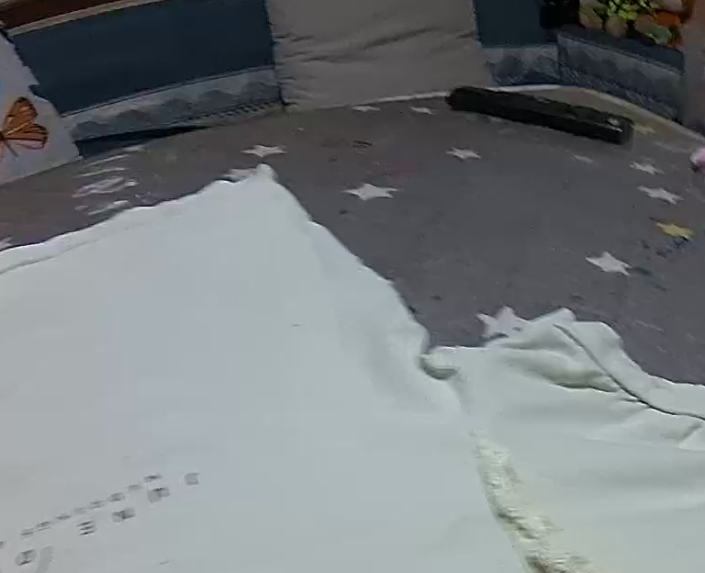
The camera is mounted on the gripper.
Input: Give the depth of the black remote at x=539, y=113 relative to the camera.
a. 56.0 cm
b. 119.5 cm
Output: a. 56.0 cm
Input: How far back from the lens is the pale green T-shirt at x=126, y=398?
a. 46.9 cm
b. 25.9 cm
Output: b. 25.9 cm
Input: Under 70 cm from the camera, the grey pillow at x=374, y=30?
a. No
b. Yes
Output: a. No
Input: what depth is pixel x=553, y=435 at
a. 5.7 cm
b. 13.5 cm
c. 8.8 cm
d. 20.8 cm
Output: d. 20.8 cm
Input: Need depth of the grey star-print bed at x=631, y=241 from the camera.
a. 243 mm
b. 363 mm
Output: b. 363 mm
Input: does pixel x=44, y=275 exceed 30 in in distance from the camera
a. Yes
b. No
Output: b. No
